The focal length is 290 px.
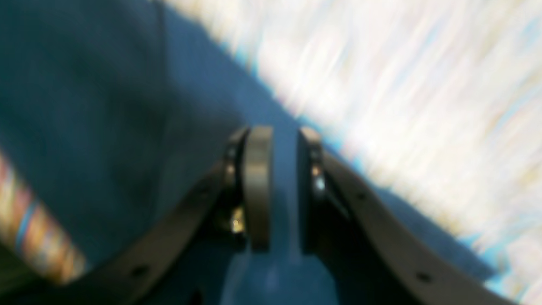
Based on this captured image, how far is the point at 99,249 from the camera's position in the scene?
0.214 metres

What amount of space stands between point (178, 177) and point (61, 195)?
9.5cm

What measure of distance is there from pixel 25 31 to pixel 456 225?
0.354 meters

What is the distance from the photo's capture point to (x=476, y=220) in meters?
0.212

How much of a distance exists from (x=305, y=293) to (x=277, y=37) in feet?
0.631

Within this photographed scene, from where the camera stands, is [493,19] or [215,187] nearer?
[215,187]

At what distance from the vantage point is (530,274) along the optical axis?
0.207 m

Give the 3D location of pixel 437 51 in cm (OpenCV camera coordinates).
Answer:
(12.7, -7.7, 22.4)

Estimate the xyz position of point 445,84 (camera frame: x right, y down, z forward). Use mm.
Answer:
(133, -52, 222)

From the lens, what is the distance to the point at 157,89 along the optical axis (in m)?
0.225

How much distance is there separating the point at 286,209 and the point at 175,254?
143mm

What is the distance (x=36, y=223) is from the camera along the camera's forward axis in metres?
0.216

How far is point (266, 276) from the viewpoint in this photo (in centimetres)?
21.2

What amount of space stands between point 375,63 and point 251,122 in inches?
4.12

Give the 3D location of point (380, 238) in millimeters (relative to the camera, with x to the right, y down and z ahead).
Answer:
(25, 19, 64)

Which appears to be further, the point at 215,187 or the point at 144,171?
the point at 144,171

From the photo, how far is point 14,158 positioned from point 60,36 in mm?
97

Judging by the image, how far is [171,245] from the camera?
0.064 m

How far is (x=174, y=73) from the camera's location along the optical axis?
227 mm

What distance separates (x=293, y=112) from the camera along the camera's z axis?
223mm

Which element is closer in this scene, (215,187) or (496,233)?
(215,187)
